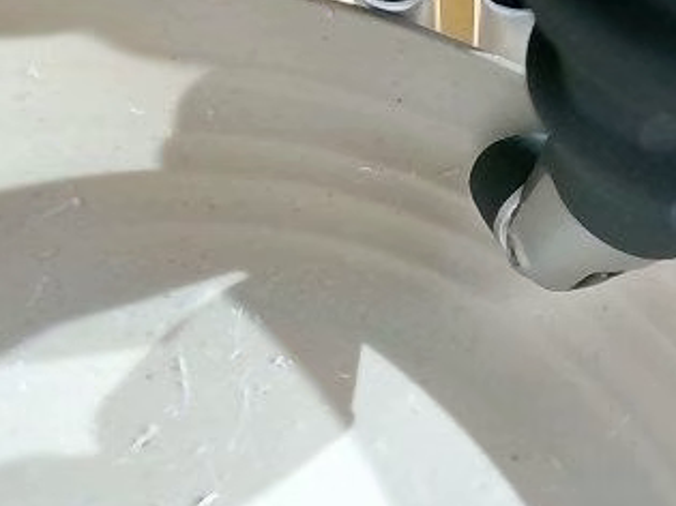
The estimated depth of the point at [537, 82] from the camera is 7.1 centimetres.
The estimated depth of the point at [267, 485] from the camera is 11.8 centimetres.
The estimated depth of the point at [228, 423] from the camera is 12.1 centimetres.
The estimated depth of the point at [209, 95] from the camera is 11.8 centimetres.
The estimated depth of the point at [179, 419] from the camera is 12.2 centimetres.
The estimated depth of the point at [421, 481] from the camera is 11.7 centimetres.
